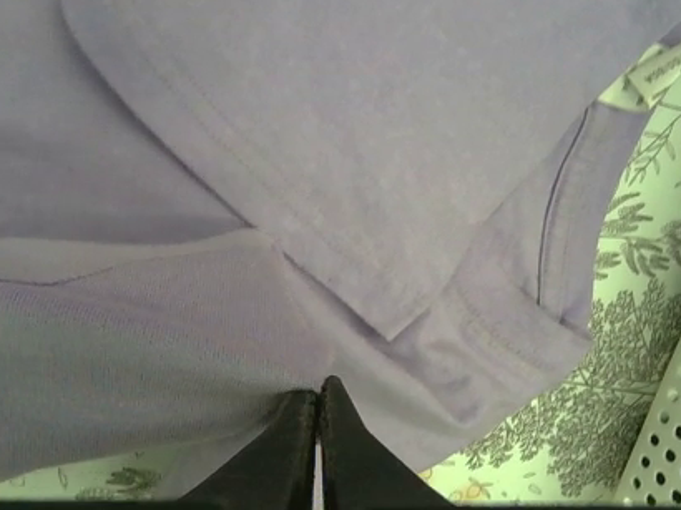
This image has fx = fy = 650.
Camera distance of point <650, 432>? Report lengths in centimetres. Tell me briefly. Approximately 28.7 centimeters.
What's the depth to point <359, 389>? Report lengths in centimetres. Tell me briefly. About 23.8 centimeters.
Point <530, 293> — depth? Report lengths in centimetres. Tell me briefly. The depth is 25.9 centimeters.
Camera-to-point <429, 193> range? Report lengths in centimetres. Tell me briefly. The depth is 23.0 centimeters.
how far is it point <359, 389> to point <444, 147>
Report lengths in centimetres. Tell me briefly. Just about 9.1 centimeters.
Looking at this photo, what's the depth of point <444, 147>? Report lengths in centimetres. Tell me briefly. I'd estimate 22.9 centimeters.
